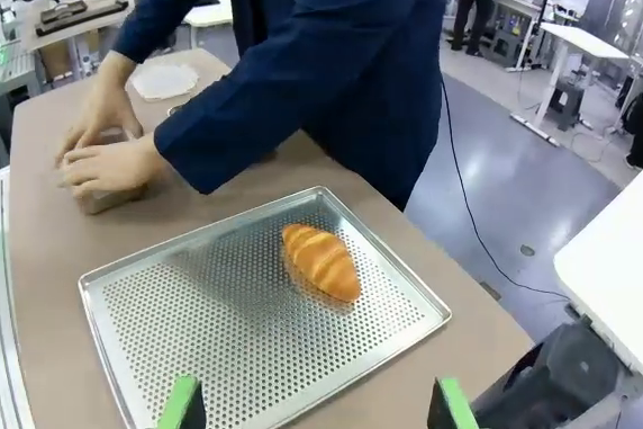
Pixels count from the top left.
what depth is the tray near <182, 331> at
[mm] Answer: Around 472 mm.
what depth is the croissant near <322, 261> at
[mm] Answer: Around 506 mm.
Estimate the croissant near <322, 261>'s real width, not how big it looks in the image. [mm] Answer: Around 65 mm.
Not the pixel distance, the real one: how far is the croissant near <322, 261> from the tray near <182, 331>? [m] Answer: Around 0.192 m.
